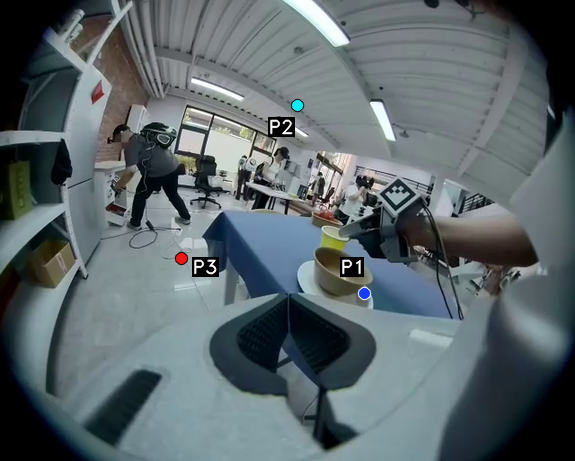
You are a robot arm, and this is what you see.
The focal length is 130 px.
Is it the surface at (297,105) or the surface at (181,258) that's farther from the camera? The surface at (297,105)
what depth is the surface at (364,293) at Roughly 23.2 centimeters
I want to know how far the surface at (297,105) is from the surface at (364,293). Roughly 401.7 centimeters
